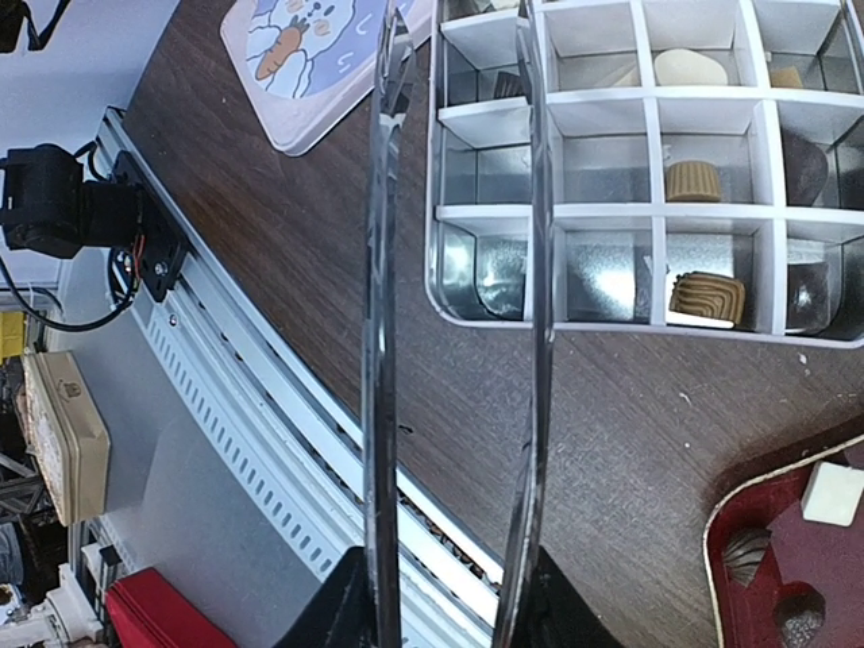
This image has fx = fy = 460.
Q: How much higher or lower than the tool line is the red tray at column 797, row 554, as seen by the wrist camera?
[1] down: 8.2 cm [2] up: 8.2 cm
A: [1] down: 8.2 cm
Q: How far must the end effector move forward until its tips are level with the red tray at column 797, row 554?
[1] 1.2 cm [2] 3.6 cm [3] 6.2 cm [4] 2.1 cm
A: [2] 3.6 cm
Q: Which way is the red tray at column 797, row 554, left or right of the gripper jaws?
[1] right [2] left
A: [1] right
